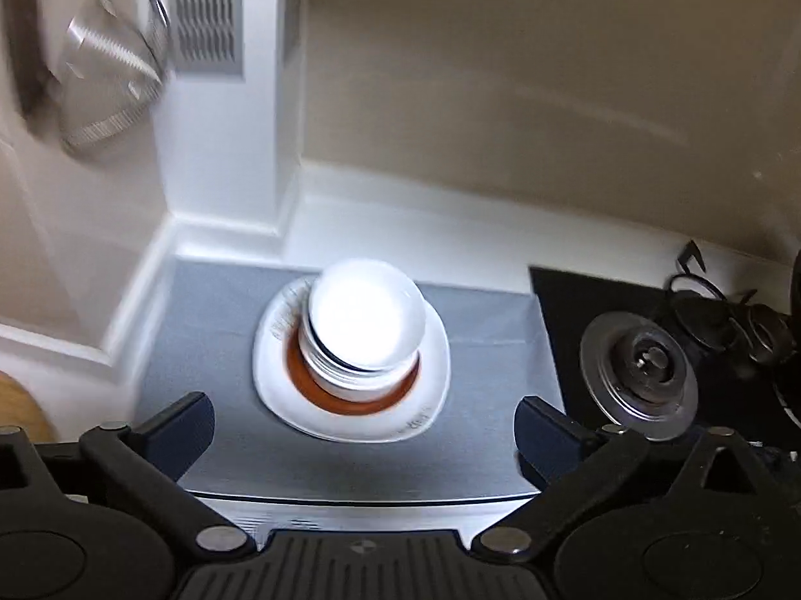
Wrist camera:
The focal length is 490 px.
width (the white bowl at 368,315) = 11.6 centimeters
depth reading for the white bowl at 368,315 = 46.7 centimeters
the metal burner at 636,373 camera depth = 54.1 centimeters
